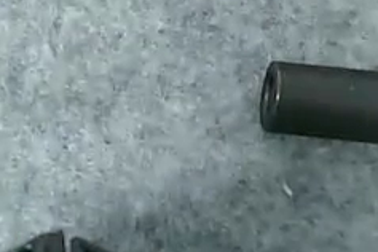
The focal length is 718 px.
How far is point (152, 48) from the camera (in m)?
0.195
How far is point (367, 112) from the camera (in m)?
0.173
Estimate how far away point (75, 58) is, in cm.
19.4
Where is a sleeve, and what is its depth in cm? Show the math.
Pixel: (337, 102)
Endpoints: (335, 140), (342, 67)
Size in pixels = sqrt((342 - 335)^2 + (140 - 67)^2) = 73 px
Actual size: about 1.8 cm
Depth = focal length * actual size / size in pixels = 718 * 1.8 / 73 = 17.7 cm
